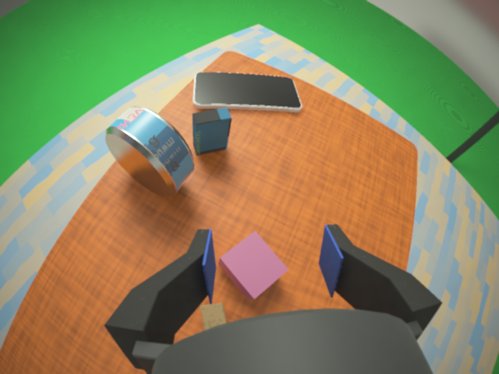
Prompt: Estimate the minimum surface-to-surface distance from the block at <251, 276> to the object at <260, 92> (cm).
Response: 16.7

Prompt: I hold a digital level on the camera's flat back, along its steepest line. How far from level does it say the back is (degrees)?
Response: 29

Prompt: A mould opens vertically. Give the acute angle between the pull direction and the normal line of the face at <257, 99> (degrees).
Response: 0

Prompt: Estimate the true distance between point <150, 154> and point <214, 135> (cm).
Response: 8.7

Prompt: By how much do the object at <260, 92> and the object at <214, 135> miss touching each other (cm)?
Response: 4.8

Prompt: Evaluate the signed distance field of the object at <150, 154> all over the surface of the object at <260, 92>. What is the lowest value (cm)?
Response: 8.6

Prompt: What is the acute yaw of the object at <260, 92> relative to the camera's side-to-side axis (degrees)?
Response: 6

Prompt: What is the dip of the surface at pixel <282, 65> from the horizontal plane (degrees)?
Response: 0

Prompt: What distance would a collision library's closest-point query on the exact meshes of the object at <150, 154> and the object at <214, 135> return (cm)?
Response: 2.7

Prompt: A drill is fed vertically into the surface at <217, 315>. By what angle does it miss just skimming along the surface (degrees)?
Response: 90

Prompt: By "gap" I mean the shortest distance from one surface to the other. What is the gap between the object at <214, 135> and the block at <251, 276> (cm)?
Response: 10.4

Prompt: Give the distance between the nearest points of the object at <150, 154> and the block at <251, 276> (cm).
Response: 6.7

